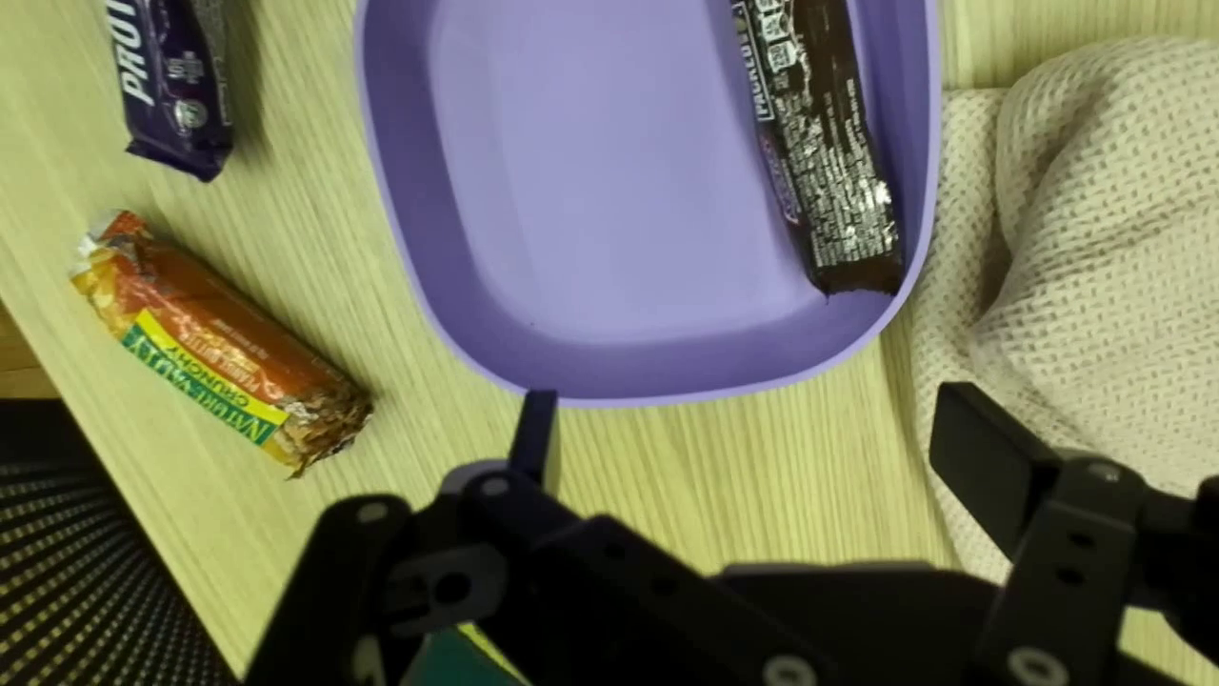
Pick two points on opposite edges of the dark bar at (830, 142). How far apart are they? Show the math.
Actual size ≈ 3.4 cm
Edges: (763, 159), (869, 133)
Apparent size = √((869 − 763)² + (159 − 133)²) = 109 px
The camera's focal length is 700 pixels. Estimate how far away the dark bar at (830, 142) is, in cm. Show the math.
Depth = focal length × actual size ÷ apparent size = 700 × 3.4 ÷ 109 = 21.8 cm
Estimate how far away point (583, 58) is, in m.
0.245
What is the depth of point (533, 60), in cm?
24.6
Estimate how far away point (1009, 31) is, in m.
0.237
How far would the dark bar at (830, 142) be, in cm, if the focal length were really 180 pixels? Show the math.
Depth = focal length × actual size ÷ apparent size = 180 × 3.4 ÷ 109 = 5.6 cm
